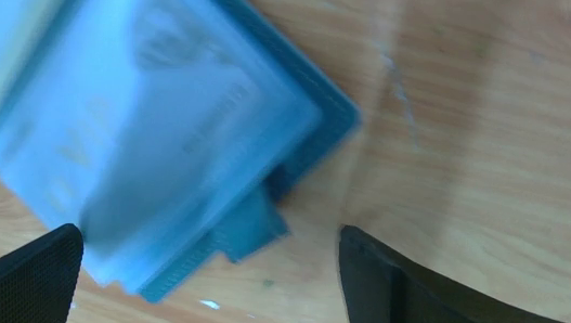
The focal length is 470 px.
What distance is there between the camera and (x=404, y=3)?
12.5 cm

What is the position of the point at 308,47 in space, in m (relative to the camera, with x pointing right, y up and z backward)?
(0.006, 0.031, -0.131)

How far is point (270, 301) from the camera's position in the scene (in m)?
0.171

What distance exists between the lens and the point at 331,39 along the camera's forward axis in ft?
0.427

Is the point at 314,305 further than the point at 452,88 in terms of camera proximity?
Yes

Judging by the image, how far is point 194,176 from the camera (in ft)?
0.452

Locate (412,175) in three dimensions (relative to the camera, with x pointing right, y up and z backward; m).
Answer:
(0.037, -0.004, -0.144)

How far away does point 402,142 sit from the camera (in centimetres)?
14.1

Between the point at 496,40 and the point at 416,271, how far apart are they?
6.3 centimetres

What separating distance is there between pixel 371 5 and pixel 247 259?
0.300 feet

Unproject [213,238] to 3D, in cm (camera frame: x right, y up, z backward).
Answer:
(-2.3, -2.5, -14.8)

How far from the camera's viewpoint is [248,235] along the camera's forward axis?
0.144m

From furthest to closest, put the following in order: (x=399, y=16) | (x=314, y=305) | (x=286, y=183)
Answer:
(x=314, y=305) > (x=286, y=183) > (x=399, y=16)

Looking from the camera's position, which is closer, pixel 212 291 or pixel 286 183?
pixel 286 183

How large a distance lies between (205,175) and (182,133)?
14 mm

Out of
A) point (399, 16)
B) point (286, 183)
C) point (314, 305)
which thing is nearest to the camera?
point (399, 16)

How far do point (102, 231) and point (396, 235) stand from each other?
9.7 centimetres

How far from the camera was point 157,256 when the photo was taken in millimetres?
151

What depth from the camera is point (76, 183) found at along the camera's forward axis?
0.479 feet

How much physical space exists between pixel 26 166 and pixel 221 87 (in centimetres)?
7.6

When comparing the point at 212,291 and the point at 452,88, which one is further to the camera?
the point at 212,291

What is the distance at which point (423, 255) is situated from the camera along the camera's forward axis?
0.156 m

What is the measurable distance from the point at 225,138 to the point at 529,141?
0.084m
